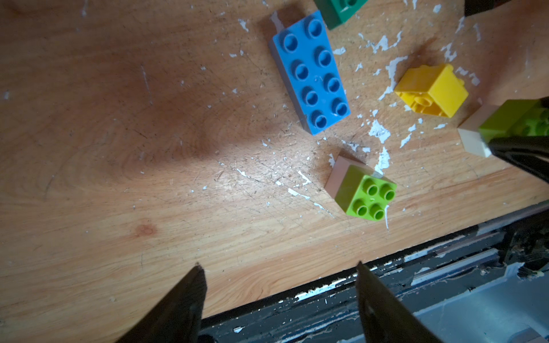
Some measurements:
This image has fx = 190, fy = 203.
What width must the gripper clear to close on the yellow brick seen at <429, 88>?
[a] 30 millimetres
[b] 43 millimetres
b
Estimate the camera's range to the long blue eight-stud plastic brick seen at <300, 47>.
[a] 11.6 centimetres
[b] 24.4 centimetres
a
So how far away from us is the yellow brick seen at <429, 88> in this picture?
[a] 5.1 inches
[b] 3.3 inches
a
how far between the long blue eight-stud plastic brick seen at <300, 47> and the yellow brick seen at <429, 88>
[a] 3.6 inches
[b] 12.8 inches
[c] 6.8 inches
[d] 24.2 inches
a
